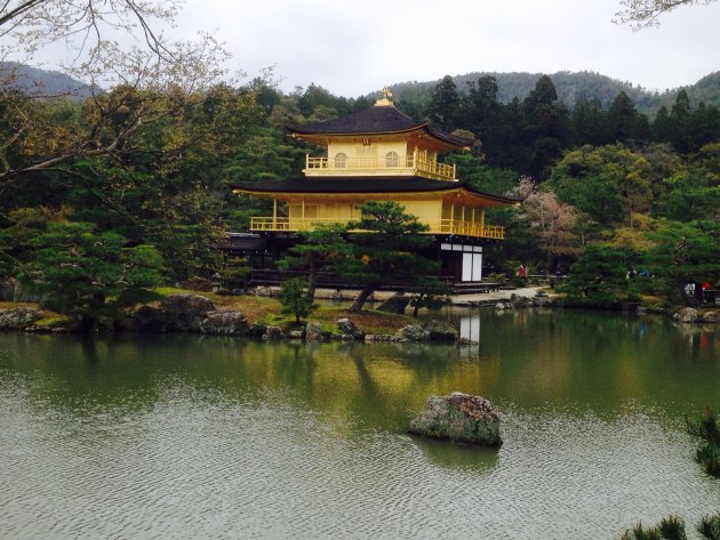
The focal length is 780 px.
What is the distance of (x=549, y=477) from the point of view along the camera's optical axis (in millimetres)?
8797

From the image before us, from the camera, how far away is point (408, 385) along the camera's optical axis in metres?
13.9

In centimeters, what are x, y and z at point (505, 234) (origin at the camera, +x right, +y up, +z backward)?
(769, 187, -4094)

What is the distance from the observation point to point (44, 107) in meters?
9.95

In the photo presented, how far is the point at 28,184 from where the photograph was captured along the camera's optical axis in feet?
96.0

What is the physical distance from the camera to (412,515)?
25.0 ft

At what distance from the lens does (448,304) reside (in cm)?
2980

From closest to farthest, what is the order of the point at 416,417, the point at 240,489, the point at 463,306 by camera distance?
the point at 240,489
the point at 416,417
the point at 463,306

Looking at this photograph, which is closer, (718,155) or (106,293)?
(106,293)

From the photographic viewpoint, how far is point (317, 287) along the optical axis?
3169 cm

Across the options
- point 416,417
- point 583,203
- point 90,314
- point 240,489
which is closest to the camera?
point 240,489

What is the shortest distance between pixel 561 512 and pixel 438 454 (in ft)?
6.95

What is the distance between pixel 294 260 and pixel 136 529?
1663cm

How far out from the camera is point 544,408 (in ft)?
40.3

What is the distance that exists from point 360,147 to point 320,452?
26307 millimetres

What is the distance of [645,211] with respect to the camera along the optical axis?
1676 inches

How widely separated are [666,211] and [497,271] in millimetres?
9628

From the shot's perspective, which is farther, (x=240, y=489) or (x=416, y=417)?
(x=416, y=417)

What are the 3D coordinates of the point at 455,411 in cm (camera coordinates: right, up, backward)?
(125, -186, -1017)

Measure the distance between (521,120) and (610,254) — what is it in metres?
33.1

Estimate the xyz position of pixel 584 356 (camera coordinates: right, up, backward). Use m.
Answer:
(5.21, -2.01, -17.98)

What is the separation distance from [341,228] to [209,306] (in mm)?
4840

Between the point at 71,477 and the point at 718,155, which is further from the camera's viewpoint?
the point at 718,155
